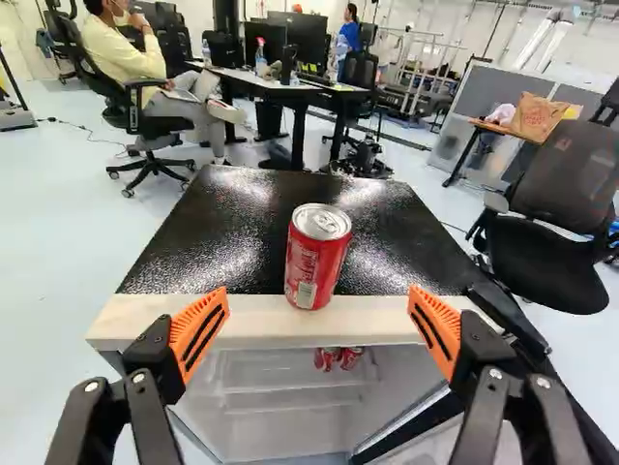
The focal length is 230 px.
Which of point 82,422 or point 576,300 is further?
point 576,300

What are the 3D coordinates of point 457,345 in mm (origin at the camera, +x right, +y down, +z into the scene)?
(72, 53, 119)

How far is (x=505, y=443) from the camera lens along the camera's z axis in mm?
249

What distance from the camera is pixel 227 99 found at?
2.395 metres

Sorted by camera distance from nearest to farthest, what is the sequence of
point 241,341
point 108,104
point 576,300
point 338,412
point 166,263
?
point 241,341
point 166,263
point 338,412
point 576,300
point 108,104

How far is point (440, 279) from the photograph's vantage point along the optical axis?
31.8cm

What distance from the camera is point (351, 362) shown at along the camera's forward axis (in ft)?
1.794

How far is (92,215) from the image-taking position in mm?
1478

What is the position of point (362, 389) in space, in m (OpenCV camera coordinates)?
(0.121, 0.416, 0.650)

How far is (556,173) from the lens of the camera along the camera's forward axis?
3.382 ft

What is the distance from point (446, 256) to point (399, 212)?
0.123 meters

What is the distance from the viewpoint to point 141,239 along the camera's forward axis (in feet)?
4.527

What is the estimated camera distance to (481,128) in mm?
2343

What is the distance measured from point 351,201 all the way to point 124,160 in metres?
2.604

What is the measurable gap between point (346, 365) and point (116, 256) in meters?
1.393

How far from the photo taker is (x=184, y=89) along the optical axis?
5.319ft

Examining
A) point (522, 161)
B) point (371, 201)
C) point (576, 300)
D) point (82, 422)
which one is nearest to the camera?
point (82, 422)

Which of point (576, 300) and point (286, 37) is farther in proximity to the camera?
point (286, 37)

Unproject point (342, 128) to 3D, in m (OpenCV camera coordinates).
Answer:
(0.242, -1.164, 2.353)

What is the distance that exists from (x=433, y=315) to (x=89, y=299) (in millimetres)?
1461

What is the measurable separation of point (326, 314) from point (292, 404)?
55.5 cm

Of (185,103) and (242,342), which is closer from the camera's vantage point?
(242,342)

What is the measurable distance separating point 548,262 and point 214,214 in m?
1.343
